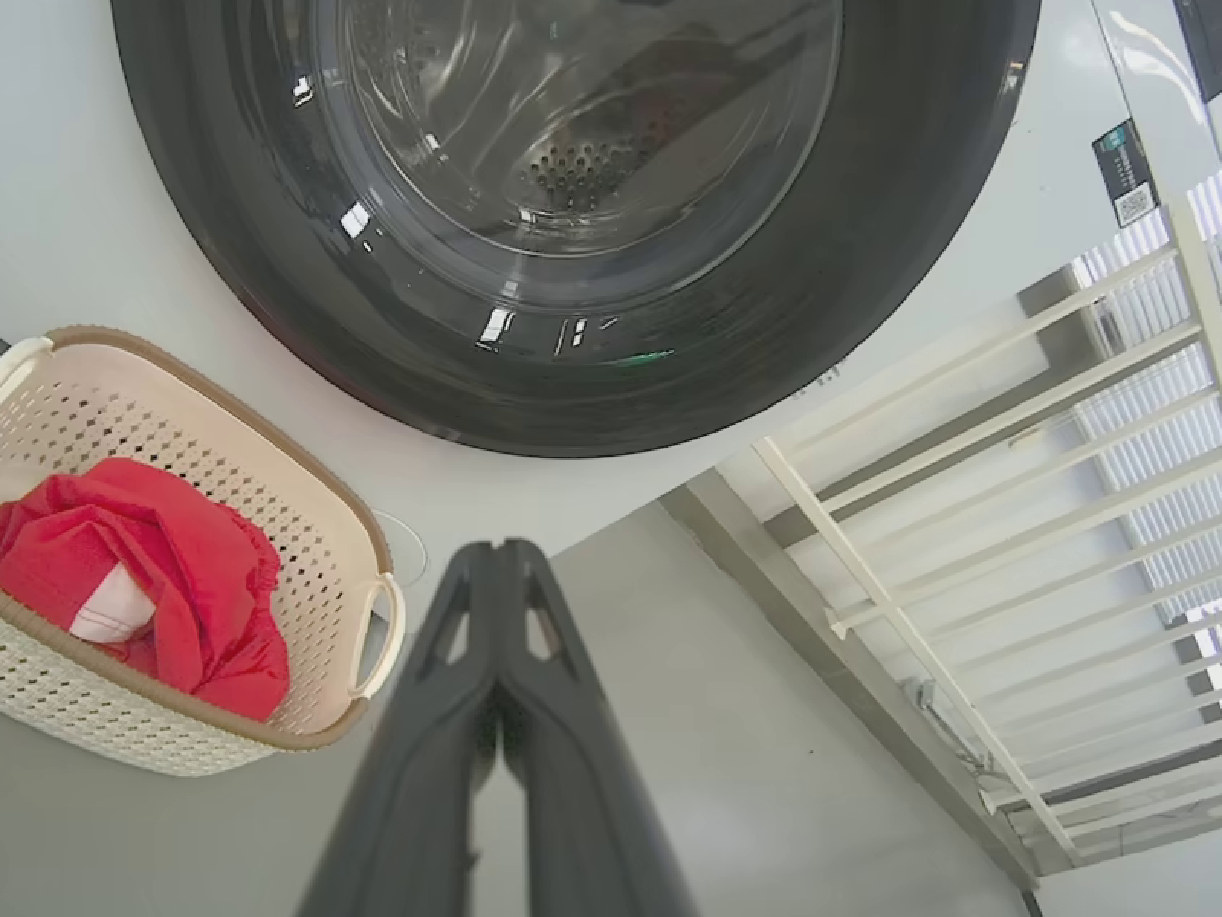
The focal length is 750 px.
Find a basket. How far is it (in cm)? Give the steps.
Position in the image: (87, 398)
Edge pixels: (56, 735), (250, 412)
Apparent size = sqrt((250 - 56)^2 + (735 - 412)^2) = 377 px
Physical size: about 25.8 cm
Depth = focal length * physical size / apparent size = 750 * 25.8 / 377 = 51.3 cm
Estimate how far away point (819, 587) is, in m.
2.135
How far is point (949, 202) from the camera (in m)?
0.420
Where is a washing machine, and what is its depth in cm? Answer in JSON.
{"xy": [536, 176], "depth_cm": 51.2}
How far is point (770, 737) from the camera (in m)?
1.504
